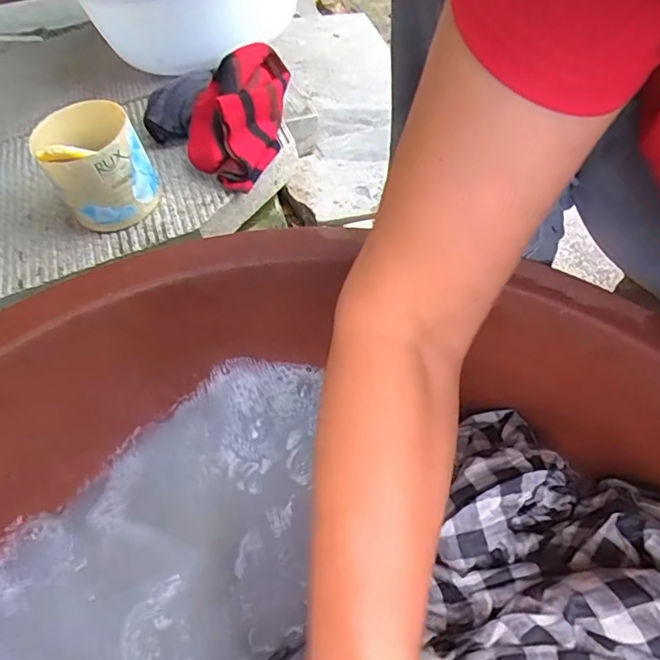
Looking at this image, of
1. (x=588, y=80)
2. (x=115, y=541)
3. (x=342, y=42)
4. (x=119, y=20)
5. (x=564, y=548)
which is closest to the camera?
(x=588, y=80)

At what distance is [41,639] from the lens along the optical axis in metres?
0.356

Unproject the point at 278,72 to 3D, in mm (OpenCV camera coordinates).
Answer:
(-62, -314, 623)

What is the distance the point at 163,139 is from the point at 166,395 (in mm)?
350

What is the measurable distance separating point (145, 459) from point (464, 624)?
27.3 cm

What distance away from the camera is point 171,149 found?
628mm

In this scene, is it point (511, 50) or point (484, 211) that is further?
point (484, 211)

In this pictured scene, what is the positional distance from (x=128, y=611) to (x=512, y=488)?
0.283 meters

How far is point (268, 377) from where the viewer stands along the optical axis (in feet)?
1.514

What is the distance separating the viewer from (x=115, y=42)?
0.714 m

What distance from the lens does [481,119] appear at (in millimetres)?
190

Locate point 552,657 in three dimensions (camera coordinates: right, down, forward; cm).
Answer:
(12.9, 19.0, 29.7)

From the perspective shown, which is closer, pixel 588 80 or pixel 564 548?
pixel 588 80

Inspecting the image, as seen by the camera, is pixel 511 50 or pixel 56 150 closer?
pixel 511 50

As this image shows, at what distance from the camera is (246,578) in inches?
14.98

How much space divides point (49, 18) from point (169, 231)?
612mm

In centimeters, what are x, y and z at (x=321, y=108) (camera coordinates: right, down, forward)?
(-1.4, -36.1, 83.3)

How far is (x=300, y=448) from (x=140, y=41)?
0.614 m

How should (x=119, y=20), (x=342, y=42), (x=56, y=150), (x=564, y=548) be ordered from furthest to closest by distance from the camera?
(x=342, y=42) > (x=119, y=20) > (x=56, y=150) > (x=564, y=548)

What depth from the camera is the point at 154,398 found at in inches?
17.29

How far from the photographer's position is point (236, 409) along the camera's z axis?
17.46 inches

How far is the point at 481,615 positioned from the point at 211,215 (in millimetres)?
452

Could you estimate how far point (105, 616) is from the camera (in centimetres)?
36.3
